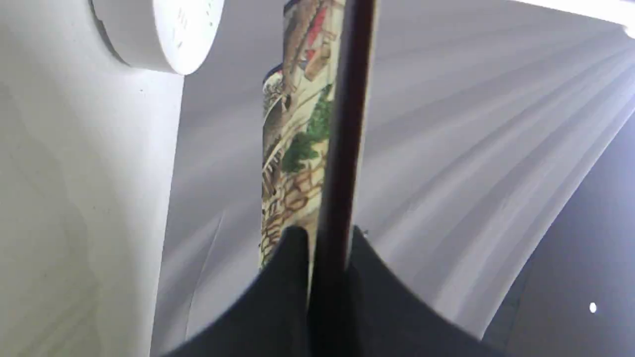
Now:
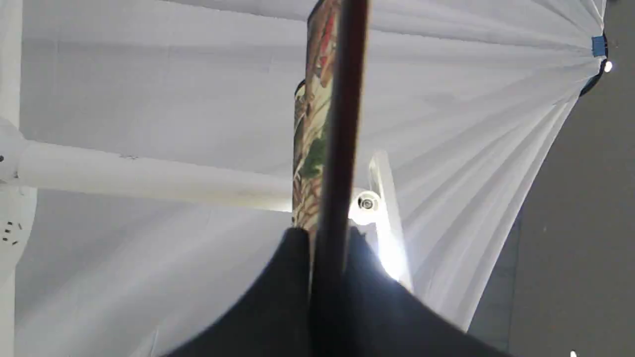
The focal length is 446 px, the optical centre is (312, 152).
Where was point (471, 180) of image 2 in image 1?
[568, 100]
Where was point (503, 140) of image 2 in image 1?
[612, 60]
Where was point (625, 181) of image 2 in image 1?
out of view
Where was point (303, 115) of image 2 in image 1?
moved
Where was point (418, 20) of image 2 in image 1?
out of view
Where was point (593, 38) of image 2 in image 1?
out of view
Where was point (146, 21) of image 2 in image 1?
out of view
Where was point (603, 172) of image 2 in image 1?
out of view
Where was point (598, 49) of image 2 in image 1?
out of view
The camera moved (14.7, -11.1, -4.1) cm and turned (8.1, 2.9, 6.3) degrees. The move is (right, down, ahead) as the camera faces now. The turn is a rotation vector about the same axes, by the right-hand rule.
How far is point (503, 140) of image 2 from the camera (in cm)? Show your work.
Same point in image 1: (612, 60)
Lens distortion: small
With the camera's turn undone = (612, 60) rotated by (-8.1, -2.9, -6.3) degrees = (566, 97)
Parallax in x = 566 − 503 = 63 px
Pixels from centre = 566 − 312 = 254 px
Depth = (focal length × move right − pixels from centre × move ahead) ÷ parallax = (446 × 14.7 − 254 × (-4.1)) ÷ 63 = (6556.2 − (-1041.4)) ÷ 63 = 7597.6 ÷ 63 = 120.6 cm
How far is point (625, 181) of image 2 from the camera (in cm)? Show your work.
Same point in image 1: out of view, so can't triangulate
Depth by eye ≈ 269.7 cm
